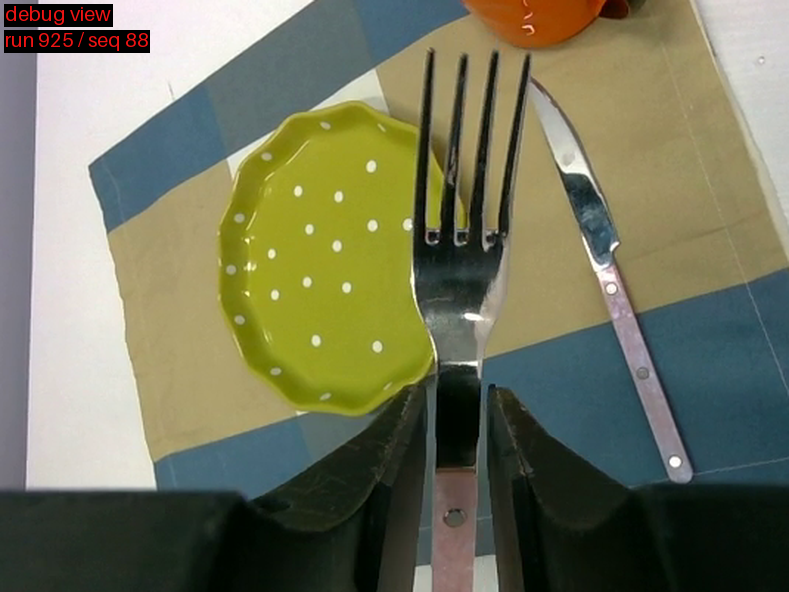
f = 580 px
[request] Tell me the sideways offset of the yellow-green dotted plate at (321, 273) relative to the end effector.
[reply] Estimate: 9.0 centimetres left.
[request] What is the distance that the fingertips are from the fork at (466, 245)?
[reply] 3.9 centimetres in a straight line.
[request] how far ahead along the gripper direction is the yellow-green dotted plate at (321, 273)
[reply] 19.0 centimetres.
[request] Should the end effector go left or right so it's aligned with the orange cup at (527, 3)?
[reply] Looks like right.
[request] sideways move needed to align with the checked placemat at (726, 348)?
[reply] 13.1 centimetres right or so.
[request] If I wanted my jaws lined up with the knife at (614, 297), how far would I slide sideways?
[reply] Roughly 8.2 centimetres right.
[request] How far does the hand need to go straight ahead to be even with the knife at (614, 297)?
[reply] About 12.4 centimetres, forward only.
